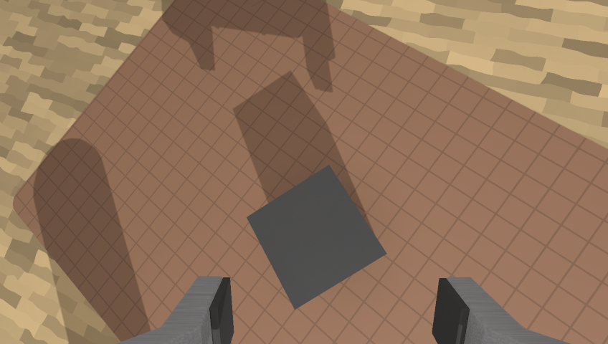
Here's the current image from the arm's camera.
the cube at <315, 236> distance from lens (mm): 152
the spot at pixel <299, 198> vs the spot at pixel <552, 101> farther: spot at pixel <552, 101>
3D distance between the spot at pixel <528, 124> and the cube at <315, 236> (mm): 160
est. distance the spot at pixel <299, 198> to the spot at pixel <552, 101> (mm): 180
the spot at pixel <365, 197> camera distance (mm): 203
